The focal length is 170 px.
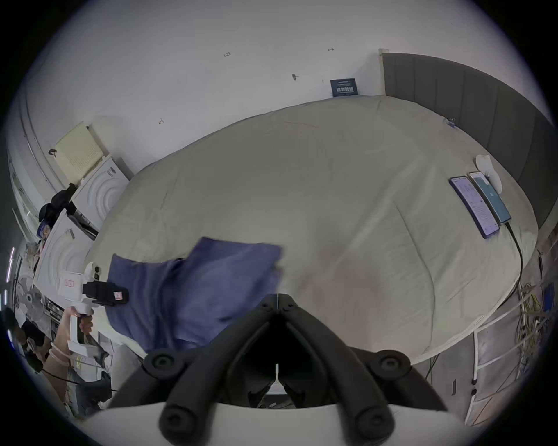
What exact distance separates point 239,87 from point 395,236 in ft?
3.681

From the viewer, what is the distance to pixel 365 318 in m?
0.170

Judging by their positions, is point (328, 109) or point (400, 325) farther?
point (328, 109)

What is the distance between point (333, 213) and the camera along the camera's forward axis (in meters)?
0.279

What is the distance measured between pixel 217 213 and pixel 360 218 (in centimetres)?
29.6

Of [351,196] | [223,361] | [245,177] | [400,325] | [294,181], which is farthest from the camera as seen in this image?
[245,177]

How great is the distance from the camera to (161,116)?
0.837 meters

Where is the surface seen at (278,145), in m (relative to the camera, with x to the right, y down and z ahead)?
(-0.002, -0.253, 0.496)

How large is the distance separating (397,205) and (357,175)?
0.107 m

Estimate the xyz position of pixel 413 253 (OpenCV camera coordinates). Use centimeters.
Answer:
(20.3, 4.5, 19.4)

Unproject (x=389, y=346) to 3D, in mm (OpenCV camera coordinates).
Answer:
(138, 154, 137)

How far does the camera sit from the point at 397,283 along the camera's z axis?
18.0 centimetres

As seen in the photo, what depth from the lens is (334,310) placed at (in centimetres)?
18.9

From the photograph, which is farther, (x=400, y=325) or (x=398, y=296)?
(x=398, y=296)

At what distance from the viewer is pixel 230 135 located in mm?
749

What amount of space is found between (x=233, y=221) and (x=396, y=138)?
50.5 cm

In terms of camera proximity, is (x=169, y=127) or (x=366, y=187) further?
(x=169, y=127)

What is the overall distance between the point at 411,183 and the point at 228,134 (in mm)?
831

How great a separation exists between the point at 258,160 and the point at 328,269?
1.220ft

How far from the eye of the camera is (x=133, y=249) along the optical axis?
1.274 feet

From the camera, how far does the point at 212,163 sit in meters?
0.561

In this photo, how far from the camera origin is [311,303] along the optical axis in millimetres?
203

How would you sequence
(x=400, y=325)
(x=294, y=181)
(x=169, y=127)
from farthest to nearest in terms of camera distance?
1. (x=169, y=127)
2. (x=294, y=181)
3. (x=400, y=325)
